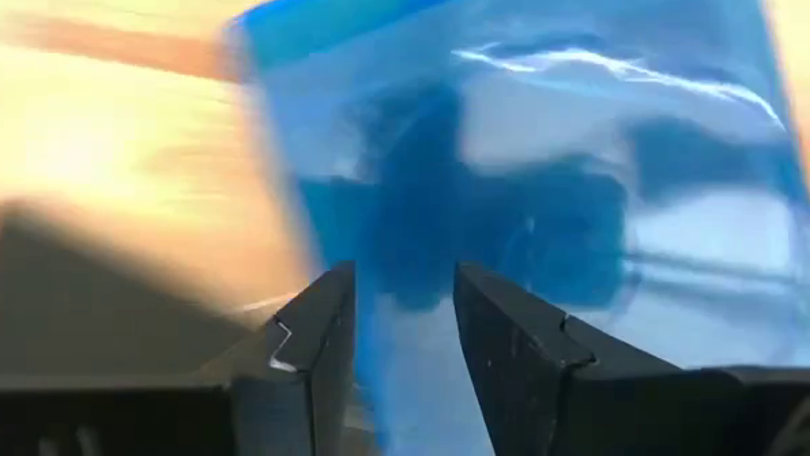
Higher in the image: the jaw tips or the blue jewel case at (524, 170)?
The blue jewel case at (524, 170).

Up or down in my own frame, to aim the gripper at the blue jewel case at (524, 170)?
Up.

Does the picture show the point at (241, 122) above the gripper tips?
Yes.

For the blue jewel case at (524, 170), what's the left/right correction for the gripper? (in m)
Right: 0.035 m.

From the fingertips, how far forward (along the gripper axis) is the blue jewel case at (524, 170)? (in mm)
35 mm.

